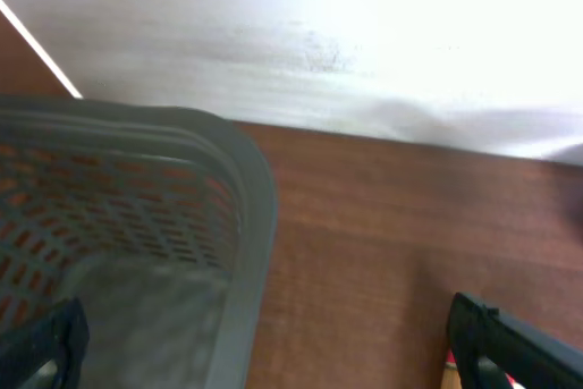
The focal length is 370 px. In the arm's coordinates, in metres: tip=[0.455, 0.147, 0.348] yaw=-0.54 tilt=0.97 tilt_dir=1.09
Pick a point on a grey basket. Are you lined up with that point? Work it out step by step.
Grey basket: pixel (95, 201)
Where the gripper would land if lowered vertically: (294, 375)
Gap right in the image ~ -0.171 m
Gap up in the image ~ 0.130 m
Image right, in the arm's axes = (cos(yaw), sin(yaw)) = (cos(-0.54), sin(-0.54)) = (0.858, -0.514)
Image up, in the arm's axes = (-sin(yaw), cos(yaw)) = (0.514, 0.858)
Move = gap right * image right + gap up * image up = -0.171 * (0.858, -0.514) + 0.130 * (0.514, 0.858) = (-0.080, 0.199) m
New position = tip + move = (0.455, 0.147) + (-0.080, 0.199) = (0.375, 0.346) m
Distance to move = sqrt((-0.080)**2 + 0.199**2) = 0.214 m
Lined up (within 0.02 m)? 0.214 >= 0.02, so no
